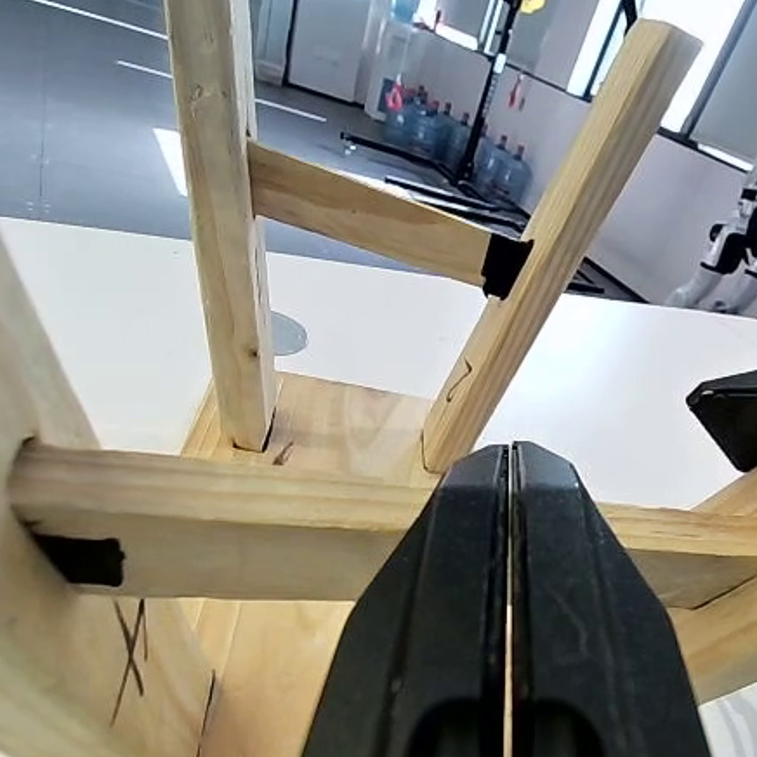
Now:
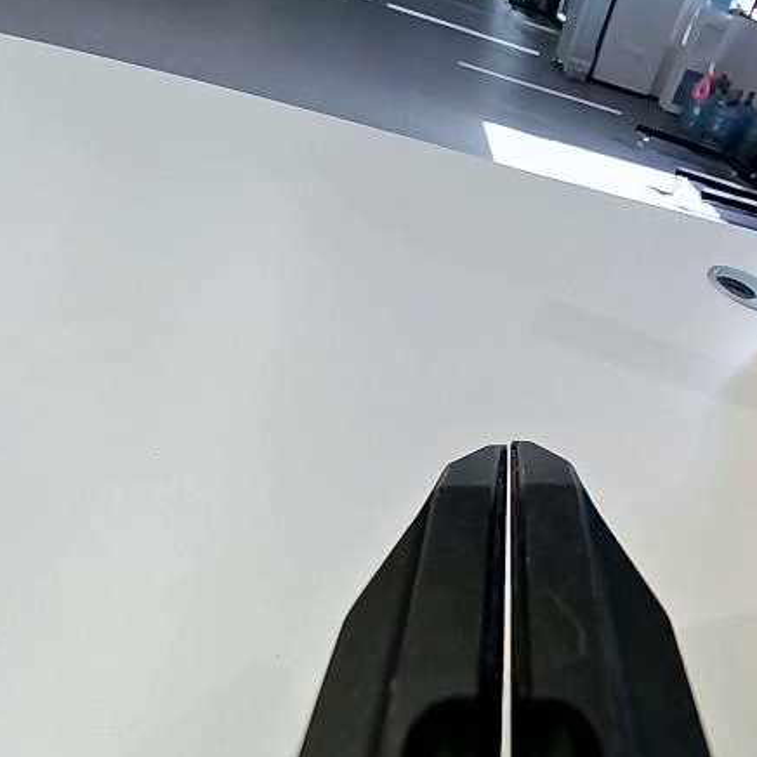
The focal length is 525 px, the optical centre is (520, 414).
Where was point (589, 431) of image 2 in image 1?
out of view
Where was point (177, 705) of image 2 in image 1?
out of view
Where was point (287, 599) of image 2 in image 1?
out of view
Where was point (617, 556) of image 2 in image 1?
on the gripper
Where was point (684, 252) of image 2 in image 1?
hidden
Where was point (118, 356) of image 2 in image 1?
out of view
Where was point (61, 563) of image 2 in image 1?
out of view
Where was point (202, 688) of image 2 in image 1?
out of view
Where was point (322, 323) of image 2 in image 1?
out of view
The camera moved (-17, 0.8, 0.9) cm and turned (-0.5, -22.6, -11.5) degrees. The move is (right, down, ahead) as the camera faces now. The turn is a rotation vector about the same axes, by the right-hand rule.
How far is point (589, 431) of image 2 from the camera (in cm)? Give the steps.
In image 1: out of view, so can't triangulate
Depth: about 21.8 cm
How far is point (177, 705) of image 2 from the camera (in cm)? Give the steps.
In image 1: out of view, so can't triangulate
Depth: about 11.4 cm
